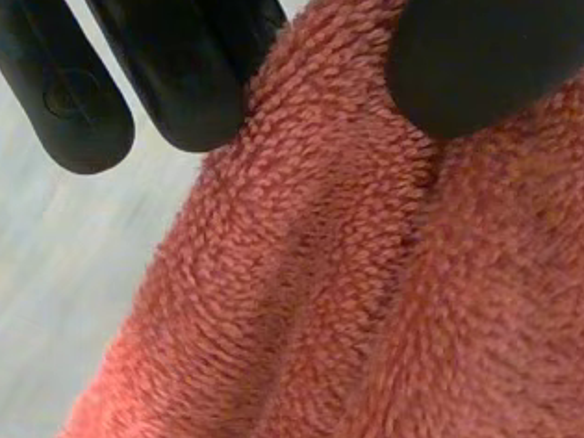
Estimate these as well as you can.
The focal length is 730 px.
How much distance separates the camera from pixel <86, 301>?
54 centimeters.
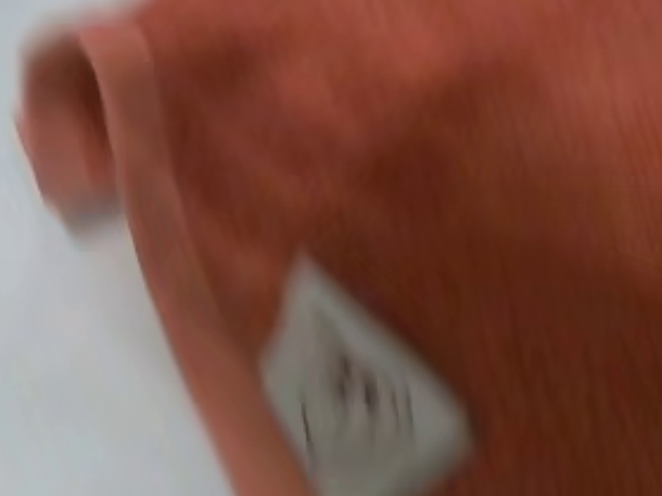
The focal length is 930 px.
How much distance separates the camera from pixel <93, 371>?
26 centimeters.
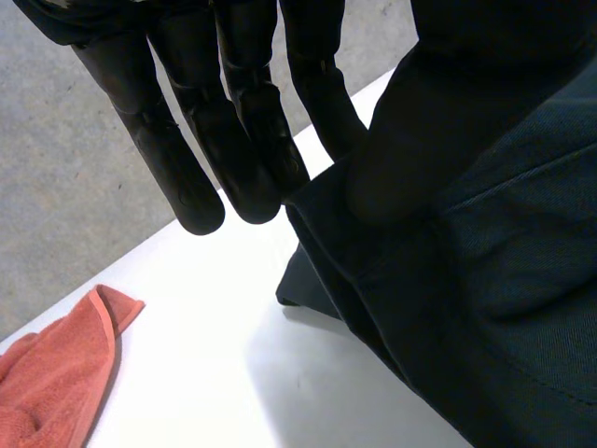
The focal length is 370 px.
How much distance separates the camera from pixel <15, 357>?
38 centimeters.
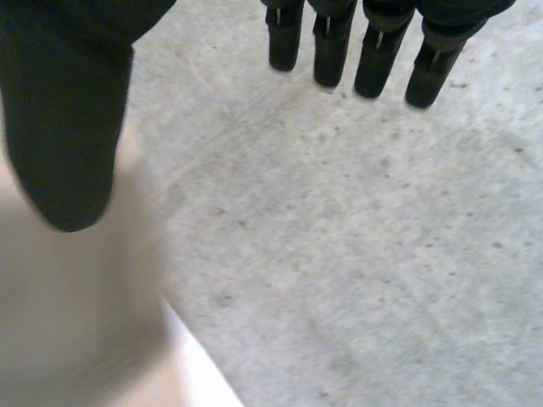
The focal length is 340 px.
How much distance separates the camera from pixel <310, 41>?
57 centimeters.
